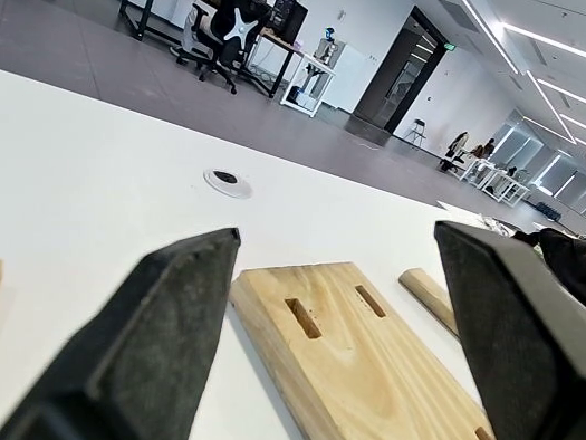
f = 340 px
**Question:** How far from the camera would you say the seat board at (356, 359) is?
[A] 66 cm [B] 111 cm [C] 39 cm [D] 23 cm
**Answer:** D

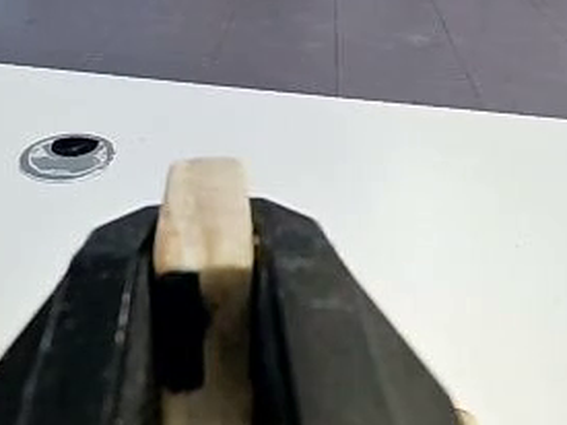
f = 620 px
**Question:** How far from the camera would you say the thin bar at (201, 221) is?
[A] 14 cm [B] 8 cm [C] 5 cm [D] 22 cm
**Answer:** B

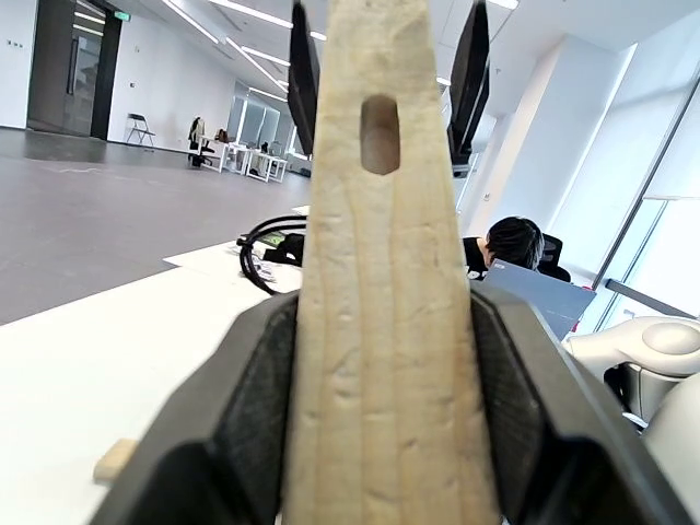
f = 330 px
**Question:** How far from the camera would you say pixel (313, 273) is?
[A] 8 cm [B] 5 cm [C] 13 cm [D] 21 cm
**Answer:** A

